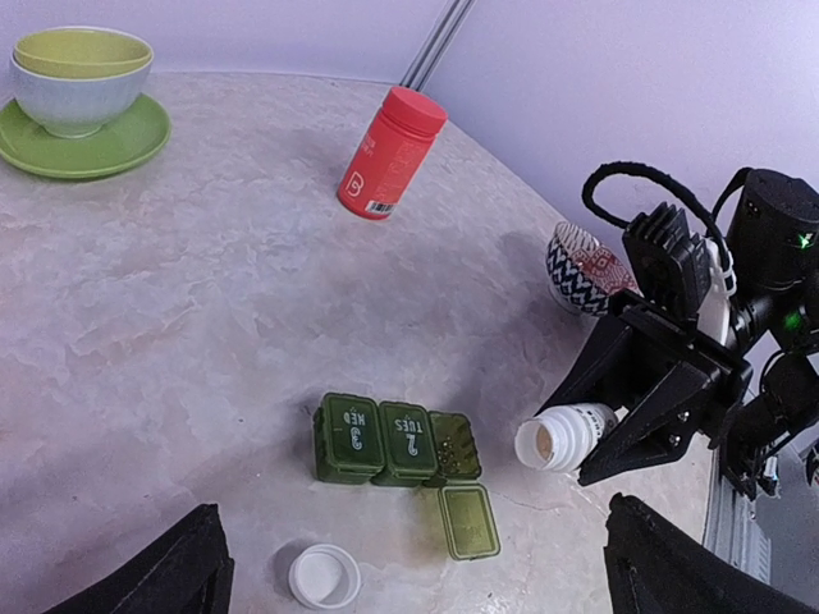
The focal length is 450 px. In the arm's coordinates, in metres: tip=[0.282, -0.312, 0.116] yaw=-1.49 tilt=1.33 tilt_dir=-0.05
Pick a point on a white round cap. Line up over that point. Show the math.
White round cap: pixel (325, 576)
Where the gripper would land: (300, 600)
Gap right in the picture ≈ 0.011 m
Gap up in the picture ≈ 0.014 m
Picture right, in the arm's axes = (cos(yaw), sin(yaw)) = (cos(-1.49), sin(-1.49)) = (0.081, -0.997)
Picture up, in the arm's axes = (-sin(yaw), cos(yaw)) = (0.997, 0.081)
Move = gap right * picture right + gap up * picture up = 0.011 * (0.081, -0.997) + 0.014 * (0.997, 0.081) = (0.015, -0.010) m
Target = tip + move = (0.282, -0.312) + (0.015, -0.010) = (0.297, -0.322) m
Length of the move = sqrt(0.015^2 + (-0.010)^2) = 0.018 m
Lined up to begin with (within 0.02 m)? 0.018 < 0.02, so yes
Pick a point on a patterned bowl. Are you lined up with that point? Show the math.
Patterned bowl: pixel (570, 269)
Where the gripper would land: (300, 600)
Gap right in the picture ≈ 0.195 m
Gap up in the picture ≈ 0.285 m
Picture right, in the arm's axes = (cos(yaw), sin(yaw)) = (cos(-1.49), sin(-1.49)) = (0.081, -0.997)
Picture up, in the arm's axes = (-sin(yaw), cos(yaw)) = (0.997, 0.081)
Move = gap right * picture right + gap up * picture up = 0.195 * (0.081, -0.997) + 0.285 * (0.997, 0.081) = (0.300, -0.171) m
Target = tip + move = (0.282, -0.312) + (0.300, -0.171) = (0.582, -0.483) m
Length of the move = sqrt(0.300^2 + (-0.171)^2) = 0.345 m
Lined up (within 0.02 m)? 0.345 >= 0.02, so no
